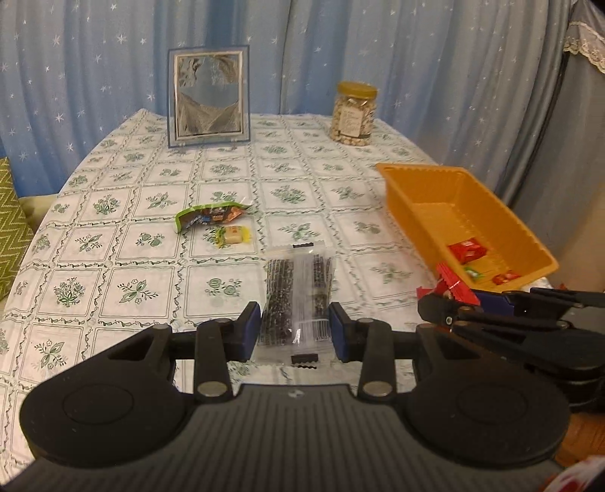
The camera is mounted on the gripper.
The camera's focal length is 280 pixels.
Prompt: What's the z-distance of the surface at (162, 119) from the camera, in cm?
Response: 67.6 centimetres

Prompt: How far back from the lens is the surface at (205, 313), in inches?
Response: 10.7 inches

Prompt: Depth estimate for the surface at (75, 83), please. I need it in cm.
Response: 57.0 centimetres

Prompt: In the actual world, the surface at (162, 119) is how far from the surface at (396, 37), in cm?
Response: 73.9 centimetres

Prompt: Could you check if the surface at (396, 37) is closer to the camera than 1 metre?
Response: yes

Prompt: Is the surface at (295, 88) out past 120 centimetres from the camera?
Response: no

